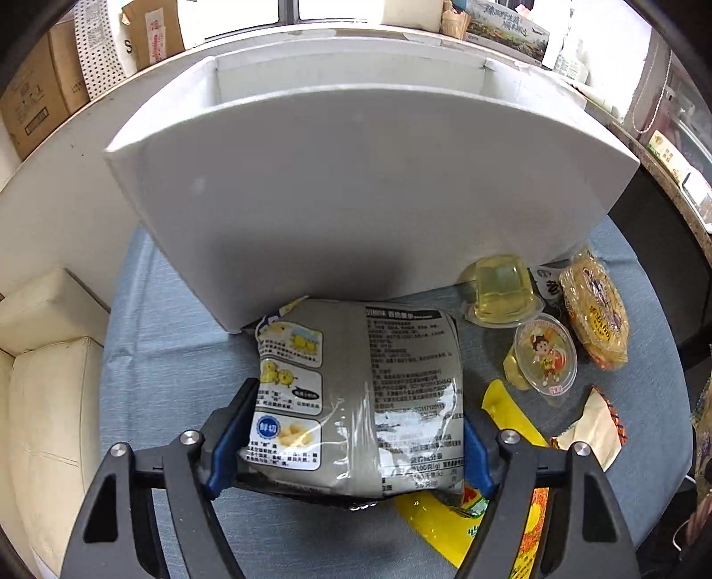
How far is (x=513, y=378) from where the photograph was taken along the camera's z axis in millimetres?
131

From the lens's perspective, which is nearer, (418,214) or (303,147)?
(303,147)

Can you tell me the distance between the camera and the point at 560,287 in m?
0.156

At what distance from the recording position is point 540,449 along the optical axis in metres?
0.063

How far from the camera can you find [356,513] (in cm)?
10.5

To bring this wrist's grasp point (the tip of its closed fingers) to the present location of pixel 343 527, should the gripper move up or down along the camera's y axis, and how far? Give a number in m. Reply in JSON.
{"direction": "down", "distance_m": 0.070}

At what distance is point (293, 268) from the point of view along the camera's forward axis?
111mm

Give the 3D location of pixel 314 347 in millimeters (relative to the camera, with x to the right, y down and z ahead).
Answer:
(-13, 14, 99)

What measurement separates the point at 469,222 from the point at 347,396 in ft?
0.296

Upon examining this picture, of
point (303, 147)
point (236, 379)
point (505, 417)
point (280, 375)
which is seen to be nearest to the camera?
point (303, 147)

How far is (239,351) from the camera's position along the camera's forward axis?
5.62 inches

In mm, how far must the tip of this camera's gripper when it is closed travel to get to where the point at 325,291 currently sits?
45

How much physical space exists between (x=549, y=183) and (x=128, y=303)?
0.273 m

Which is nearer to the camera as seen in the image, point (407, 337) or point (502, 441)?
point (502, 441)

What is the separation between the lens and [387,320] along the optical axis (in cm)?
11.1

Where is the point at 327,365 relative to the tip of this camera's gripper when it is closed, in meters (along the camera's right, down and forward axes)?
(-0.008, -0.015, -0.035)

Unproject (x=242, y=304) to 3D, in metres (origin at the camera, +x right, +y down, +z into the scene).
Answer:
(-0.052, -0.002, 0.124)

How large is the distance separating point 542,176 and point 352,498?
147 mm

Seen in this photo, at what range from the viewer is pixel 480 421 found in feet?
0.267

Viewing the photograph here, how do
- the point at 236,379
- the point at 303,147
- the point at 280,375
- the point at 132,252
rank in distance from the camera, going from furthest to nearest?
the point at 132,252, the point at 236,379, the point at 280,375, the point at 303,147

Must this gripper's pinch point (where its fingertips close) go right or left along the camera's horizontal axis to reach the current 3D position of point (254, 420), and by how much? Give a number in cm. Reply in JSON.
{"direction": "left", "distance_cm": 3.0}

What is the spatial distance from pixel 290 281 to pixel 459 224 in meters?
0.079

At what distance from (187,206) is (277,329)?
2.16 inches

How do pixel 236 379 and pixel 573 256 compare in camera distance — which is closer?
pixel 236 379

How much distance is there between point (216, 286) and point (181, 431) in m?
0.085

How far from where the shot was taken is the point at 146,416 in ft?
0.391

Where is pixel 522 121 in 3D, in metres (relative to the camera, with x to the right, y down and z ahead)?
(0.059, -0.065, 0.064)
